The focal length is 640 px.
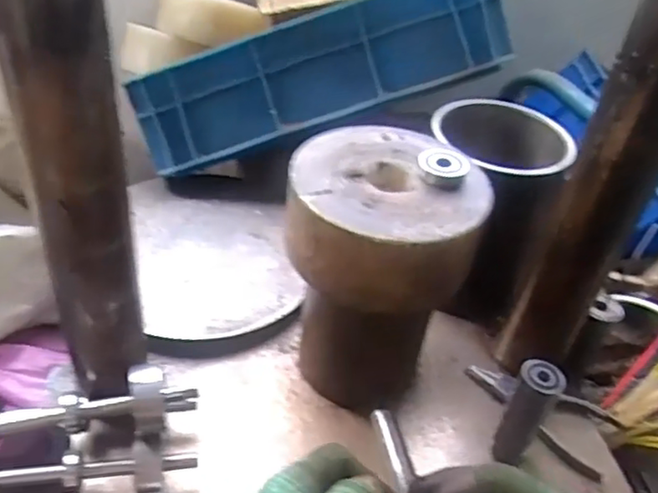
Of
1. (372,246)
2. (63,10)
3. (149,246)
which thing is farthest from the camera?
(149,246)

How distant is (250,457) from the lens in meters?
0.540

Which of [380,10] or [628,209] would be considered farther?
[380,10]

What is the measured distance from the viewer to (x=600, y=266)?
54.2 cm

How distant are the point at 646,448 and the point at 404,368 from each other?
280mm

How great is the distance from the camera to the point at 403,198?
0.461 m

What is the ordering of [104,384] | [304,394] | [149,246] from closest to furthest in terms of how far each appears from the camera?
1. [104,384]
2. [304,394]
3. [149,246]

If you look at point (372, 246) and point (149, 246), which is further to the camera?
point (149, 246)

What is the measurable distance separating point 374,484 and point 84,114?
27.1cm

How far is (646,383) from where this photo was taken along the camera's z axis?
0.674 meters

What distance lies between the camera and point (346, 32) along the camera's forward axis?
0.719 metres

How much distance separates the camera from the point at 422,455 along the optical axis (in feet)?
1.777

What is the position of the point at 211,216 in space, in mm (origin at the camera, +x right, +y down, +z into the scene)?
(-136, -35, 735)

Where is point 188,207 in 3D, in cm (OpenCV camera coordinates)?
(-16.3, -4.5, 74.0)

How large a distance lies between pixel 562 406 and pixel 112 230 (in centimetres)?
44.2

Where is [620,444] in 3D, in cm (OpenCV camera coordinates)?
(29.3, 20.0, 66.2)

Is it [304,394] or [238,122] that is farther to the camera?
[238,122]

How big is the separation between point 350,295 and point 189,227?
0.301 meters

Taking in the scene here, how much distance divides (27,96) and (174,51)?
0.523 m

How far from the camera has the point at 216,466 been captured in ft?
1.741

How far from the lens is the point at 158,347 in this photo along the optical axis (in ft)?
1.951

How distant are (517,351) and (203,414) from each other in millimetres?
305

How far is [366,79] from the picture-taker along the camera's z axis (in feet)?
2.382
